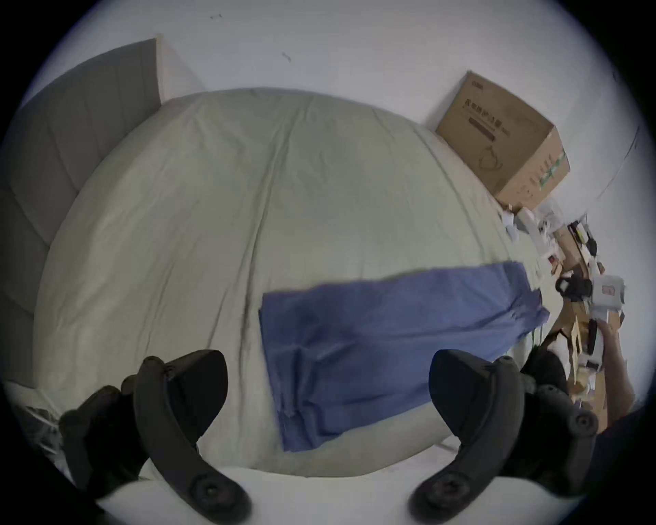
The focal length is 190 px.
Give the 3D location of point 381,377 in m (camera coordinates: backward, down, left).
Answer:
(-0.193, 0.130, -0.061)

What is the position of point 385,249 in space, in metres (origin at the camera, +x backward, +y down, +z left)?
(-0.285, -0.021, -0.086)

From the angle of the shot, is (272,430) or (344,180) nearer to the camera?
(272,430)

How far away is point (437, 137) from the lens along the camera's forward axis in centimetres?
81.2

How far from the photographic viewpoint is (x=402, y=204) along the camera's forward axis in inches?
14.03

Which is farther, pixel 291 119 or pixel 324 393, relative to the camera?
pixel 291 119

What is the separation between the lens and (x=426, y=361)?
0.701 ft

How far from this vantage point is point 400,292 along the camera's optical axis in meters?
0.254

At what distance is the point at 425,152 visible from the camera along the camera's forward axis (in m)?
0.572

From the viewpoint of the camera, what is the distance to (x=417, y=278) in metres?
0.273

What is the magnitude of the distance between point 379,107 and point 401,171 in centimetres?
68.8

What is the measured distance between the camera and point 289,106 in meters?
0.507

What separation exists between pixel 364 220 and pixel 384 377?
227 mm

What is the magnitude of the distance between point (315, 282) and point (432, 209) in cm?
32.5

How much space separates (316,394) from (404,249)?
24.2cm

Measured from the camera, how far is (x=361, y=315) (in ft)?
0.734

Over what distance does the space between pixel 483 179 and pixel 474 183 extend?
0.575 feet

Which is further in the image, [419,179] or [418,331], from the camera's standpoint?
[419,179]

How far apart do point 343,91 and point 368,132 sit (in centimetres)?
45.6

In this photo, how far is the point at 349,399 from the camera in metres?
0.173

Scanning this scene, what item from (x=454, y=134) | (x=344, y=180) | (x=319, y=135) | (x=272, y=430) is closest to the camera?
(x=272, y=430)

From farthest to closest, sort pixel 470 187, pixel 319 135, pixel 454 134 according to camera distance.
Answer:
pixel 454 134 > pixel 470 187 > pixel 319 135

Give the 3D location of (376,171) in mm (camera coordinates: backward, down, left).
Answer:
(-392, -203, -107)
